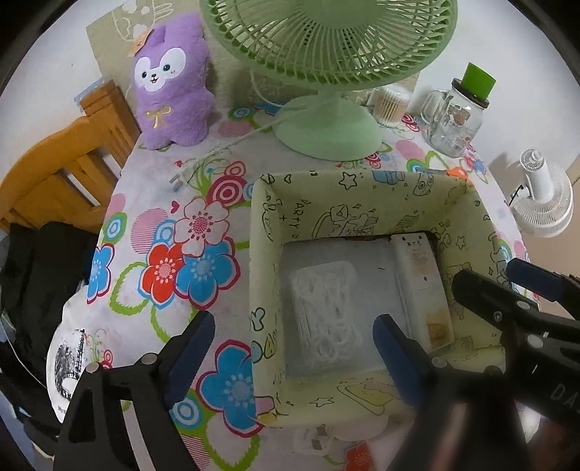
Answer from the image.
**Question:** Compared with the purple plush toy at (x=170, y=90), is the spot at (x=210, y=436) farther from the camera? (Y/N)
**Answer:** N.

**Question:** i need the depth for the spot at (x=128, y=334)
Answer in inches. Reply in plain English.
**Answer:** 7.2in.

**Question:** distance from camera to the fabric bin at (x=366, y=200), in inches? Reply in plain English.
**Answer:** Close to 6.4in.

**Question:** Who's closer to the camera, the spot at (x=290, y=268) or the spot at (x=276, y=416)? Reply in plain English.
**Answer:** The nearer one is the spot at (x=276, y=416).

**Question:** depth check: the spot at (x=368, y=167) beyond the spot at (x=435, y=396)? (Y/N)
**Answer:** Y.

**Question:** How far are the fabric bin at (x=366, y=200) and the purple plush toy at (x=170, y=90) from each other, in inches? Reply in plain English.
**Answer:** Straight line: 11.4in.

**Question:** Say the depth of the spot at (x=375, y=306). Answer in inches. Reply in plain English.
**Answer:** 7.8in, roughly.

